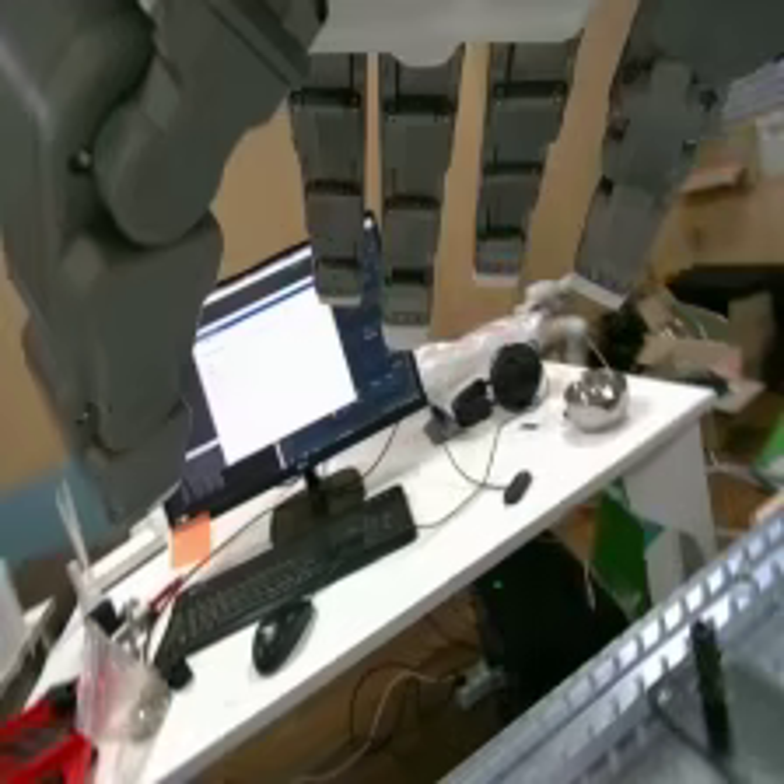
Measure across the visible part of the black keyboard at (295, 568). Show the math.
Real size ≈ 43.7 cm
Endpoints: (166, 634), (407, 513)
Apparent size = √((407 − 166)² + (634 − 513)²) = 270 px
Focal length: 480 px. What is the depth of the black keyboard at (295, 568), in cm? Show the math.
Depth = focal length × real size ÷ apparent size = 480 × 43.7 ÷ 270 = 77.7 cm
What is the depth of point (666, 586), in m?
1.068
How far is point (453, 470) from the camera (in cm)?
92.7
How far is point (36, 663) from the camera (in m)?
1.047
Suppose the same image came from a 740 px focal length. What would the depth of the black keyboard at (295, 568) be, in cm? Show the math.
Depth = focal length × real size ÷ apparent size = 740 × 43.7 ÷ 270 = 119.8 cm
